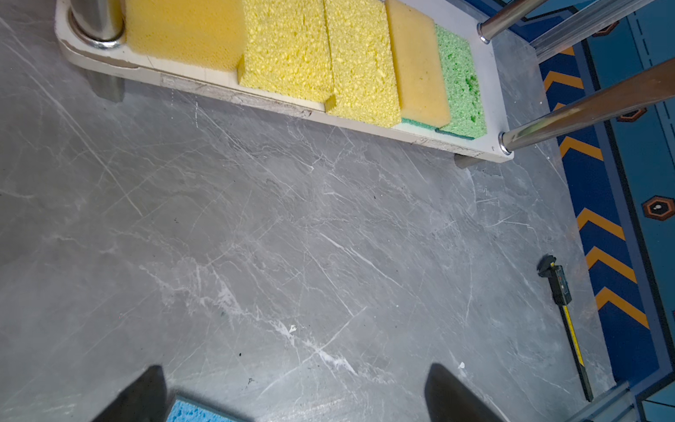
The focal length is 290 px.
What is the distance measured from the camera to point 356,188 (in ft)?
1.123

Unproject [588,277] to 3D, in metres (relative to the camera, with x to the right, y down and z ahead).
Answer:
(0.509, 0.129, 0.678)

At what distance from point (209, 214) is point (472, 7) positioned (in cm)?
70.9

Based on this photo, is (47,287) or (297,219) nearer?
(47,287)

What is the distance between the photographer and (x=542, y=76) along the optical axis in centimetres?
82.9

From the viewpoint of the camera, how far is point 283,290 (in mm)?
262

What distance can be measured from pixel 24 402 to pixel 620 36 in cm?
108.5

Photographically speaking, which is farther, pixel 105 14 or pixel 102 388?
pixel 102 388

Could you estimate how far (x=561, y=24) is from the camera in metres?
0.771

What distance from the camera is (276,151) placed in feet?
0.941

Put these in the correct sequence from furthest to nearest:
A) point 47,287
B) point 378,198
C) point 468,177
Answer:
point 468,177
point 378,198
point 47,287

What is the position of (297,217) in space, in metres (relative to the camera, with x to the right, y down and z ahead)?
(-0.042, 0.007, 0.286)

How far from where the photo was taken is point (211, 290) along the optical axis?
8.86 inches

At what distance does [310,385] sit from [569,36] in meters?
0.925

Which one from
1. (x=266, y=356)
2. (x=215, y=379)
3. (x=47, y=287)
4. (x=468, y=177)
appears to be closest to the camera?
(x=47, y=287)

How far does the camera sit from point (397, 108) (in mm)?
282

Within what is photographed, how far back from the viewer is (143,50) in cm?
16.4

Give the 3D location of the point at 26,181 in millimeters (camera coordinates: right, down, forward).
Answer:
(-209, -19, 167)

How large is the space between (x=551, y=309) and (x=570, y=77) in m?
0.543

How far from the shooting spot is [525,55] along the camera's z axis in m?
0.743

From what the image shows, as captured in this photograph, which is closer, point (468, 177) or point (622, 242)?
point (468, 177)

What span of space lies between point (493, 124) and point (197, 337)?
1.406 feet

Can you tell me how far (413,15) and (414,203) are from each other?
7.85 inches
